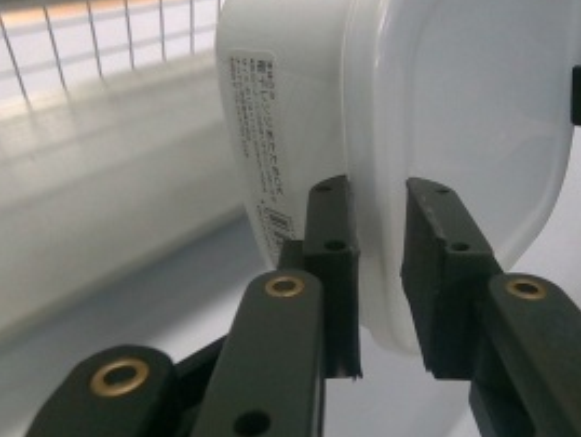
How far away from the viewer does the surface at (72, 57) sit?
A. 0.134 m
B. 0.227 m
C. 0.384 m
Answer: C
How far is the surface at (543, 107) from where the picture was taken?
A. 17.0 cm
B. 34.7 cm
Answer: A
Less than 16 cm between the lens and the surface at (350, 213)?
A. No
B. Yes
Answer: B
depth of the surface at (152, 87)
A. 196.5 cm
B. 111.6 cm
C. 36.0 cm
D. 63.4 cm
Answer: C
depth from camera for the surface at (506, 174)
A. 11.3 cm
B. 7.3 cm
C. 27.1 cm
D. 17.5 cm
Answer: D
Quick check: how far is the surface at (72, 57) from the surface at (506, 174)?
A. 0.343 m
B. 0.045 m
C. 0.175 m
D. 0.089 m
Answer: A
